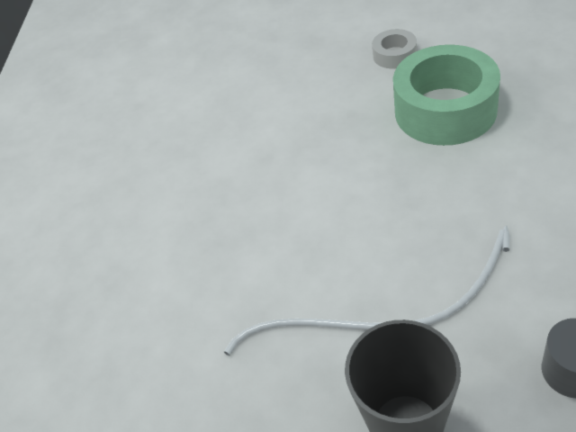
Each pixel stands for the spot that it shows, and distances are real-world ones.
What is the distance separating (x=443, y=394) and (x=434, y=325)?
0.096 metres

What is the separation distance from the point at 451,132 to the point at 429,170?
0.154ft

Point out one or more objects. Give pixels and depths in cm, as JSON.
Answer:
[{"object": "cup", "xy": [403, 377], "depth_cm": 56.0}]

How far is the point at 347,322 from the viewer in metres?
0.628

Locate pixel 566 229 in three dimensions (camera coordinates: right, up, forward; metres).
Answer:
(0.261, -0.013, 0.664)

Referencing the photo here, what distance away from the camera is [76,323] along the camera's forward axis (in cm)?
68.3

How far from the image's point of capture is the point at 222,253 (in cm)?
71.2

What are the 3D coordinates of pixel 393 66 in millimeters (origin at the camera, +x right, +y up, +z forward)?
(127, 180, 856)

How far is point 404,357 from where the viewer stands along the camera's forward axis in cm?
54.3

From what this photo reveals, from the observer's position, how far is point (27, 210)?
2.617 ft

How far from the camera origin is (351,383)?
1.616 ft

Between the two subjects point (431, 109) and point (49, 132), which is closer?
point (431, 109)

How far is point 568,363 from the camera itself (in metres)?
0.536

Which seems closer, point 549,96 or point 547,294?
point 547,294

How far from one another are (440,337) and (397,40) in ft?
1.579

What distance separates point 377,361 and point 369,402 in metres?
0.037

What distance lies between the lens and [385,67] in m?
0.861

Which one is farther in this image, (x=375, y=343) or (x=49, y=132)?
(x=49, y=132)
